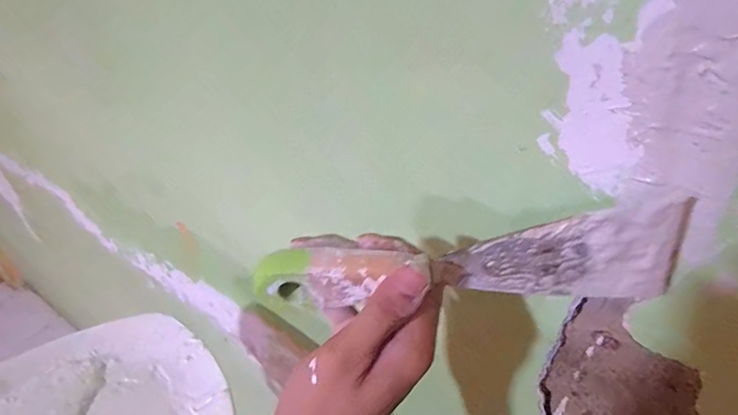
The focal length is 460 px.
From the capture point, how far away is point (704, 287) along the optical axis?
23.4 cm

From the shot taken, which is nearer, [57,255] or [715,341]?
[715,341]

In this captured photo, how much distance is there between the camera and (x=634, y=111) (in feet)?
0.676

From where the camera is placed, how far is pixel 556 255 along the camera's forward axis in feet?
0.729

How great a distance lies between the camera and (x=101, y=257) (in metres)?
2.218

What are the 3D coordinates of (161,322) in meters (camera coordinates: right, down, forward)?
(-0.215, 0.119, 0.476)

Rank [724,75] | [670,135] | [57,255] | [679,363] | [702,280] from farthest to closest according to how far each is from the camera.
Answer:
[57,255]
[679,363]
[702,280]
[670,135]
[724,75]

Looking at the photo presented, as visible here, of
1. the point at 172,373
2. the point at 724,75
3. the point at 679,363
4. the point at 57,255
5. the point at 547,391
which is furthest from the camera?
the point at 57,255

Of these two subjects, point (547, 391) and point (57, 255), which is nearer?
point (547, 391)

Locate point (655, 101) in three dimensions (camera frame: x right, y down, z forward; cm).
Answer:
(12.3, -4.6, 19.8)

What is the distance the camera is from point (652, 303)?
25.5 cm

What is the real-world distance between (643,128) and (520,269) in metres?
0.085

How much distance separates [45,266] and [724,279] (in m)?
2.508

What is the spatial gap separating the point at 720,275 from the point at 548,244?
90 millimetres

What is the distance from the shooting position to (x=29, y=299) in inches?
82.97

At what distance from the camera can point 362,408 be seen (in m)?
0.213

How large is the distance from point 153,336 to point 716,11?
50.2cm

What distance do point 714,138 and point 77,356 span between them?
1.708ft

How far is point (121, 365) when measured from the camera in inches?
17.52

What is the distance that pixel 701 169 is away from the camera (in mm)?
205

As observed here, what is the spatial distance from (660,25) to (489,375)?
1.334 feet

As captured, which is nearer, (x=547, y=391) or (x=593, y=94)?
(x=593, y=94)

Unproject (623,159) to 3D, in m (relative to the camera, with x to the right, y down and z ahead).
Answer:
(0.122, -0.023, 0.221)
